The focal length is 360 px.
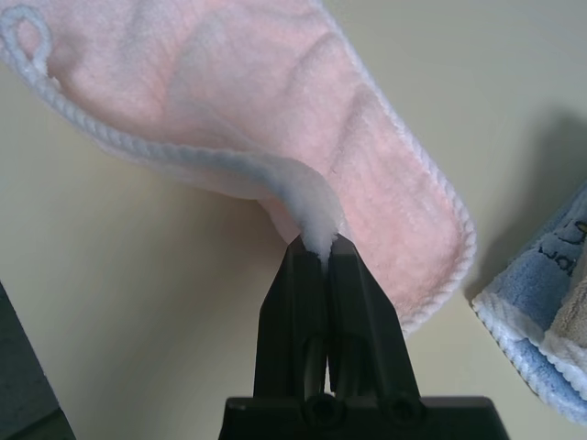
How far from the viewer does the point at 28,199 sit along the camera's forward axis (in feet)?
0.77

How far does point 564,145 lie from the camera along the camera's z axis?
307 mm

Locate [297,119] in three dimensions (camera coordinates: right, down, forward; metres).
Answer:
(0.006, -0.072, 0.259)

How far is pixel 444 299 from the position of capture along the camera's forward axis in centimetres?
22.1

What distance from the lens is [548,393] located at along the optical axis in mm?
232

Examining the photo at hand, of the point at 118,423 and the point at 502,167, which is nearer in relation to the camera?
the point at 118,423

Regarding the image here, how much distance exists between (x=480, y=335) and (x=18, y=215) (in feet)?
1.03

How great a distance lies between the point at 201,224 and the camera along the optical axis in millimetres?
242

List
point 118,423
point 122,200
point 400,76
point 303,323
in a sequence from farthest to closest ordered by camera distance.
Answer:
point 400,76 → point 122,200 → point 118,423 → point 303,323

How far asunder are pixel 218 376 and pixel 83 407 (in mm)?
75

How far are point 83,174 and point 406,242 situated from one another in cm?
22.2

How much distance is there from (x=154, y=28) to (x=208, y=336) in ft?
0.74

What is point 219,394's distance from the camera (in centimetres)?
20.9

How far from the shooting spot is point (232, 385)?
0.693 feet

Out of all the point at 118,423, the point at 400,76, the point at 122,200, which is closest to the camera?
the point at 118,423

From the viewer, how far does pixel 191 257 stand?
0.766ft

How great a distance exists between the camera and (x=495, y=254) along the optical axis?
0.27 m

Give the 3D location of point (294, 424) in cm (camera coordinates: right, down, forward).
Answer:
(0.1, 3.5, 6.0)

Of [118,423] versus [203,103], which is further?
[203,103]

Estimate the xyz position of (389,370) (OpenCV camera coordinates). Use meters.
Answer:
(0.021, 0.031, 0.075)

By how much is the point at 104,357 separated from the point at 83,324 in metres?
0.02

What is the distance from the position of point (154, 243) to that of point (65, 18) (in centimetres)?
18.3

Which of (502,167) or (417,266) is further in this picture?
(502,167)
